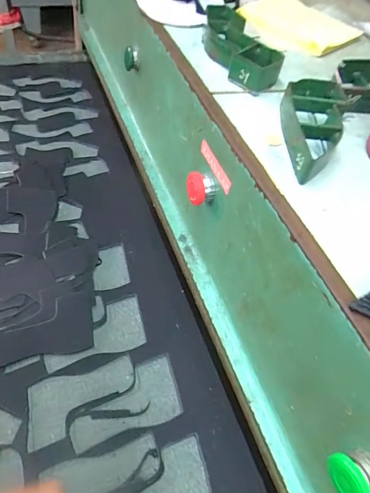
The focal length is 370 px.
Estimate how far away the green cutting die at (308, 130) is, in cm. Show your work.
Opposite edges: (316, 79), (304, 184)
Physical span ≈ 11.0 cm
Span in pixels = √((316 - 304)² + (184 - 79)²) = 106 px
Depth = focal length × physical span / span in pixels = 370 × 11.0 / 106 = 38.4 cm
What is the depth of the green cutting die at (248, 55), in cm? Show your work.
Opposite edges: (206, 12), (278, 78)
Physical span ≈ 12.4 cm
Span in pixels = √((278 - 206)² + (78 - 12)²) = 98 px
Depth = focal length × physical span / span in pixels = 370 × 12.4 / 98 = 46.8 cm
